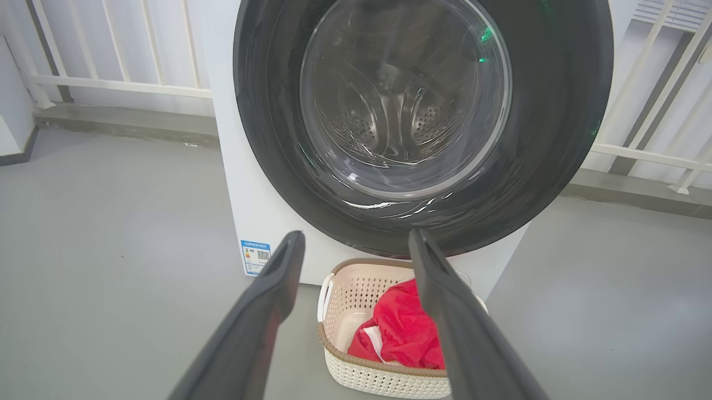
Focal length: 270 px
Is the distance from the camera to the surface at 214,24 smaller than the distance from the camera to the surface at 107,128?
Options: Yes | No
=> Yes
Estimate the camera's range to the surface at 154,330.
Options: 0.502 m | 0.273 m | 0.149 m
=> 0.502 m
What is the depth value of the surface at 341,284?
Options: 0.380 m | 0.587 m
=> 0.587 m
How long would a straight line from the surface at 154,330 to the surface at 341,284 be?
Options: 0.374 m | 0.163 m | 0.247 m
=> 0.374 m
Which object, the surface at 549,45 or the surface at 109,293, has more distance to the camera?
Options: the surface at 549,45 | the surface at 109,293
=> the surface at 109,293
Report the depth value at the surface at 267,191.
Options: 1.008 m | 0.543 m
=> 0.543 m
Any idea how far the surface at 214,24 is from the surface at 549,45?
Options: 0.220 m | 0.326 m | 0.482 m
=> 0.482 m
